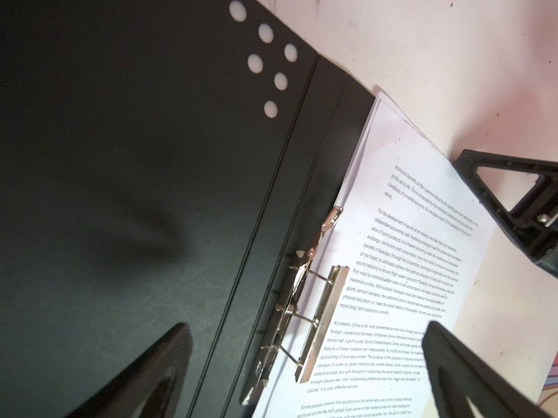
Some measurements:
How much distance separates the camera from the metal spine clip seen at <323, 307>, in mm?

137 millimeters

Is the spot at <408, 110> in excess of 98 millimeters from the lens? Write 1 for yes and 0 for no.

1

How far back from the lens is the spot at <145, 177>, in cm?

11.1 centimeters

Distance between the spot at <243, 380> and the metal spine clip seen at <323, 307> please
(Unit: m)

0.069 meters

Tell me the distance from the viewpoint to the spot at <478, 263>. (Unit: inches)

9.6 inches

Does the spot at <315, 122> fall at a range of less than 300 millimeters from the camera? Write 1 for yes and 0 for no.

1

